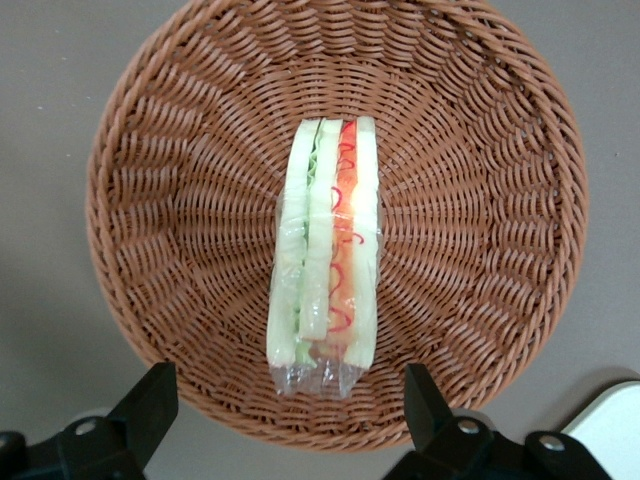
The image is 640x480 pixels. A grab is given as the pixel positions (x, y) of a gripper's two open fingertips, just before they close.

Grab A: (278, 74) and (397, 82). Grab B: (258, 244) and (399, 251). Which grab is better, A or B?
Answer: B

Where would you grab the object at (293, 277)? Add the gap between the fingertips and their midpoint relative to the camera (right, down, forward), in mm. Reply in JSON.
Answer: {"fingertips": [[253, 258], [402, 262]], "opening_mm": 73, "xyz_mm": [2, 7, 190]}

